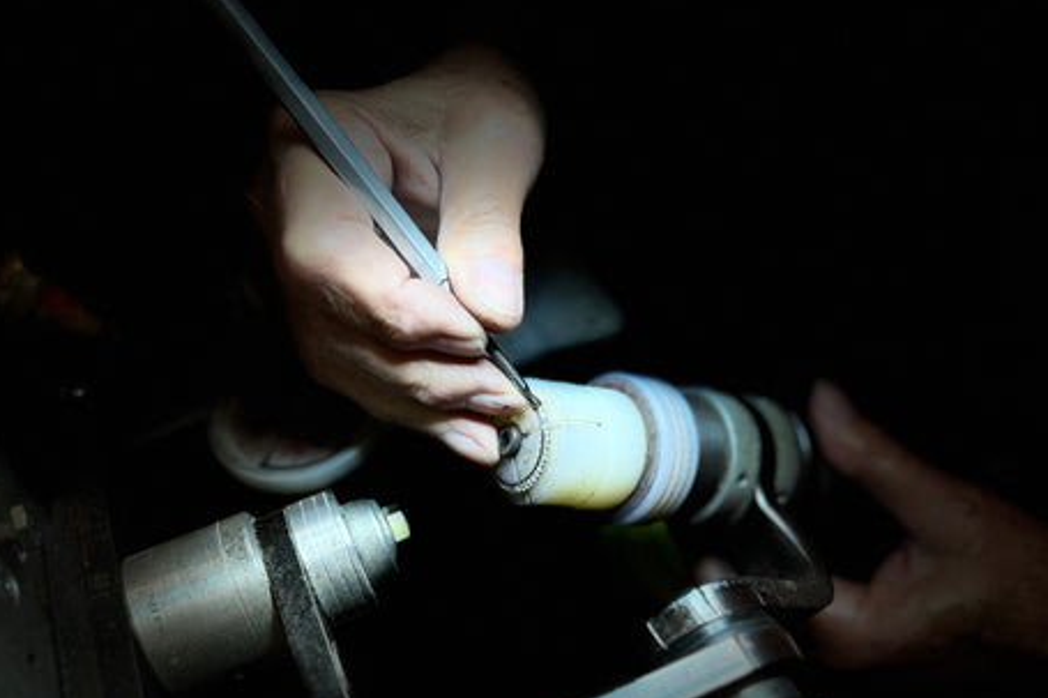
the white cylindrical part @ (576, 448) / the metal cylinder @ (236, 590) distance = 10.2 cm.
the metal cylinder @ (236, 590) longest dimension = 7.7 cm.
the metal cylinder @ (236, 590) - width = 3.7 cm.
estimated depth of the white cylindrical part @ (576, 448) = 23.8 cm.
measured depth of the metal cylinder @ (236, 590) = 21.4 cm.
